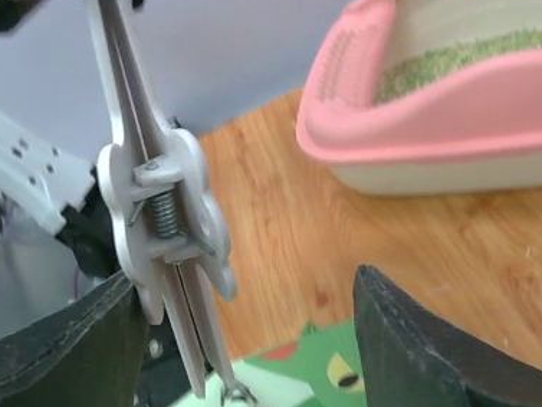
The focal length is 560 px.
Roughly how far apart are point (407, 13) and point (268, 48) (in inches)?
8.68

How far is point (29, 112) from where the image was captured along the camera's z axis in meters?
0.785

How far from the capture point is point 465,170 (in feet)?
1.581

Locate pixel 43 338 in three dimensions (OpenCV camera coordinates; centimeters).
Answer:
(-3.8, 2.3, 9.4)

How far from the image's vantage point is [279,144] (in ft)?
2.273

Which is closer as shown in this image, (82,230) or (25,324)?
(82,230)

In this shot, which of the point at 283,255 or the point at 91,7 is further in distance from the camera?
the point at 283,255

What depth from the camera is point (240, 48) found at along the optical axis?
2.577ft

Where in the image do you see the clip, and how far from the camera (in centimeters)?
(154, 203), 12.8 centimeters

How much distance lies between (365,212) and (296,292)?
10.8 centimetres

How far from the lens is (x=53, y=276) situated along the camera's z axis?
0.701 metres

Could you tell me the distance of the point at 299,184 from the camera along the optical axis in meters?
0.628

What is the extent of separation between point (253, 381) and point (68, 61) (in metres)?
0.589

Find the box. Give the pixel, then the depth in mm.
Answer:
(511, 110), 424 mm

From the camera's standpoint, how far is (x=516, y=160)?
0.456m

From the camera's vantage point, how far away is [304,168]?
0.645 m

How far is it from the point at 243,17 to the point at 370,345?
69.9 centimetres

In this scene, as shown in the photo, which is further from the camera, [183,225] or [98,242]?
[98,242]

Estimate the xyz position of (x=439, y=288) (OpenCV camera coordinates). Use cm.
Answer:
(14.2, 7.2, 47.0)
